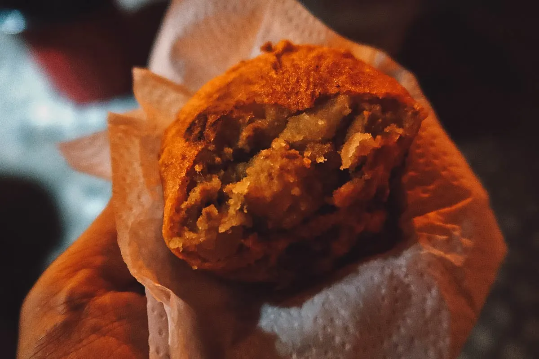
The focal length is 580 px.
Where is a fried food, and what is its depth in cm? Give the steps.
Position in the image: (284, 164)
Edge pixels: (170, 247), (394, 80)
Span in the image = √((394 - 170)² + (247 - 80)²) = 279 px
True span ≈ 6.3 cm
Depth = focal length × true span / span in the image = 580 × 6.3 / 279 = 13.1 cm
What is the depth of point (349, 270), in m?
0.138
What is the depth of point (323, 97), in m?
0.129
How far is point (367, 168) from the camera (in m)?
0.127
